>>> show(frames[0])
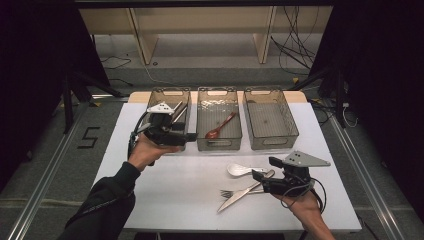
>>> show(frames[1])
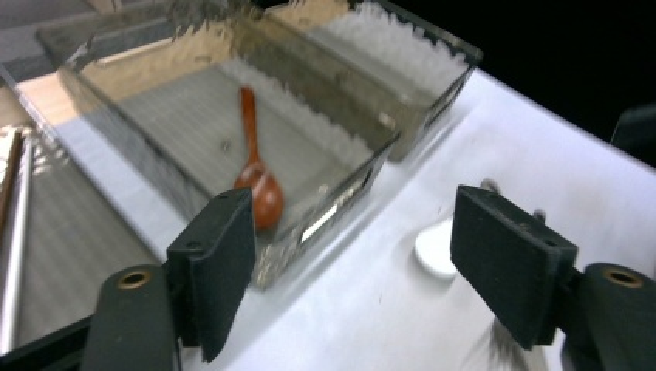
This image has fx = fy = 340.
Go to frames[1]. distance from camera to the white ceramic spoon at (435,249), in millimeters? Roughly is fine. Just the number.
286
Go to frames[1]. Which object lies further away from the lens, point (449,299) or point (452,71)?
point (452,71)
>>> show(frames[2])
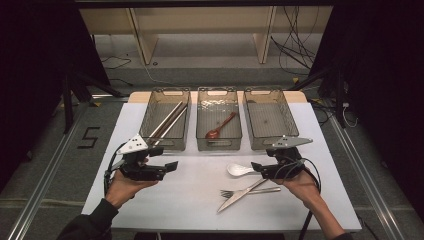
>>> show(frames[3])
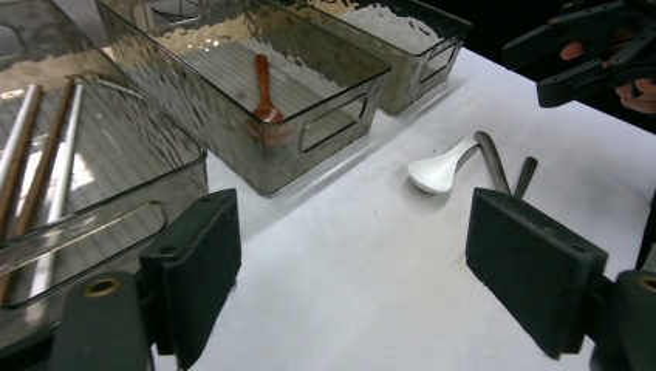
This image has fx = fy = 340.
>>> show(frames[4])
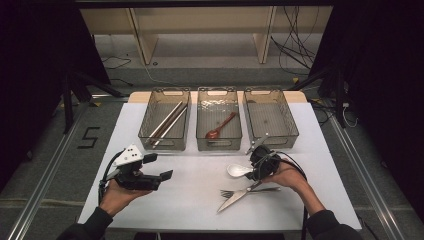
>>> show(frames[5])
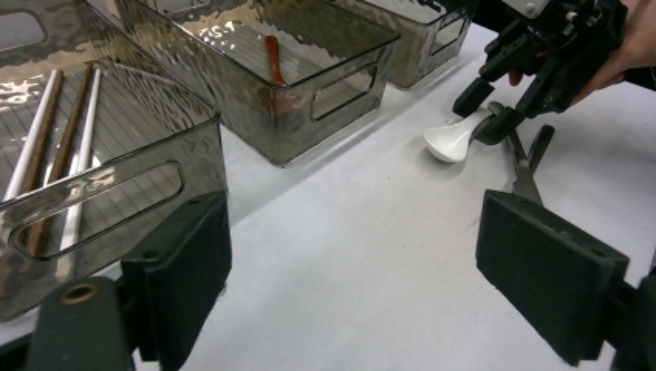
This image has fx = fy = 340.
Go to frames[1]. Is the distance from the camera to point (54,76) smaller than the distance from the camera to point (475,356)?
no
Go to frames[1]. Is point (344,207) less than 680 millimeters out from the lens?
yes
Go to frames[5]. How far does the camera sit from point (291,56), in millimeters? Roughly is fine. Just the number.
413
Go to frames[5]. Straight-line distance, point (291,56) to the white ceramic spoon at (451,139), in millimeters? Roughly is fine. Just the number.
220
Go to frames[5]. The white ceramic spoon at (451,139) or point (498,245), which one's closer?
point (498,245)
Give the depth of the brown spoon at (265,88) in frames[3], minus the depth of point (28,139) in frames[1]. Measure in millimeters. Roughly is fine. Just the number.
94
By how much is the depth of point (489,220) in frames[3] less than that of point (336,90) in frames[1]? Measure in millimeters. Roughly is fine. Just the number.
203
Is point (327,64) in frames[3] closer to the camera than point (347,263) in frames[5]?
no
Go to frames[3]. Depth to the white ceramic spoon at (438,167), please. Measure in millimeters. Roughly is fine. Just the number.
325
